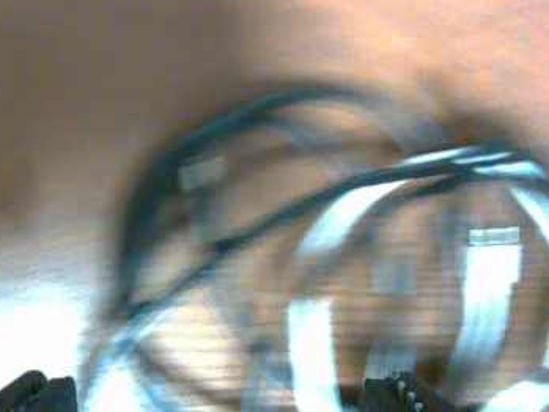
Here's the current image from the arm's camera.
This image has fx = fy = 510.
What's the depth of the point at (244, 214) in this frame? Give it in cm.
16.0 cm.
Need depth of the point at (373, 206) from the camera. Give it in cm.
18.6 cm.
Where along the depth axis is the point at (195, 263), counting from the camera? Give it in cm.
15.3 cm.
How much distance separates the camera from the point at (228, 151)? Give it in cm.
15.5 cm.
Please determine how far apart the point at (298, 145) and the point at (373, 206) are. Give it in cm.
3.8 cm.
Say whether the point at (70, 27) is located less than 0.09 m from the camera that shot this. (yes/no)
No.
